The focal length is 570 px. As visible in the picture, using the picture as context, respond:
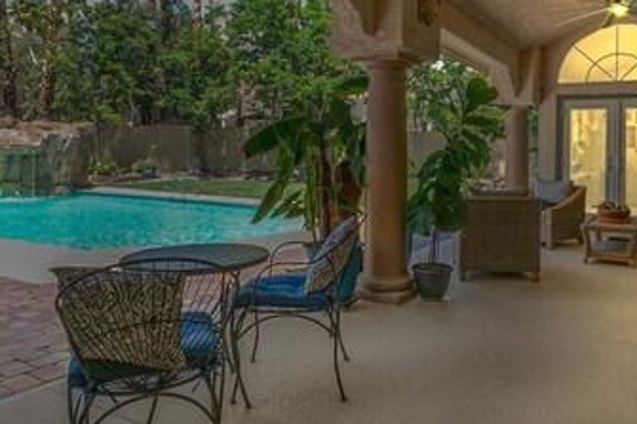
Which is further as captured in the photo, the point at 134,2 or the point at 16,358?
the point at 134,2

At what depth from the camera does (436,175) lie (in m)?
5.13

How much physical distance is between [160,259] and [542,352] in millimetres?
2501

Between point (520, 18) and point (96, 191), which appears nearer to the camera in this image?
point (520, 18)

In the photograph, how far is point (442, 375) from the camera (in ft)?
11.3

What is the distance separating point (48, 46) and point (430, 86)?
34.5 feet

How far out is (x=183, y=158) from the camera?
17.8 meters

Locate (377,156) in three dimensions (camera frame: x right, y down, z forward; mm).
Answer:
(522, -483, 4860)

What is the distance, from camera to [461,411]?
9.75ft

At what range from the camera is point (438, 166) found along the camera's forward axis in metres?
5.15

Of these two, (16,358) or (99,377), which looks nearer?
(99,377)

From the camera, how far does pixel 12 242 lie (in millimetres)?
7260

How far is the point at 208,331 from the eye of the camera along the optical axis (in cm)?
276

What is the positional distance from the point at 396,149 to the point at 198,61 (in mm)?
12755

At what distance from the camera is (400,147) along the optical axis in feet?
15.9

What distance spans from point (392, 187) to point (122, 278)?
300cm

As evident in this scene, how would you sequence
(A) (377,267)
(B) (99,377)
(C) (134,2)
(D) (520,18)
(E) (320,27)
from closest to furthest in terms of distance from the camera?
(B) (99,377), (A) (377,267), (D) (520,18), (E) (320,27), (C) (134,2)

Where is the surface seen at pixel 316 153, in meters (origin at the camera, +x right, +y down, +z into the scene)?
(0.00, -0.56, 5.28)

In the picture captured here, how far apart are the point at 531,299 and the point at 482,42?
13.1 ft

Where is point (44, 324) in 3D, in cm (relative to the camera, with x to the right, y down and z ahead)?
(-198, 80, 464)

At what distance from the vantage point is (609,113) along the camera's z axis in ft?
29.0

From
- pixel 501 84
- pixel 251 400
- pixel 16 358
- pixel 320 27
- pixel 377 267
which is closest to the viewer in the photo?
pixel 251 400

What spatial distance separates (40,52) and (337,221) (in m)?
15.4
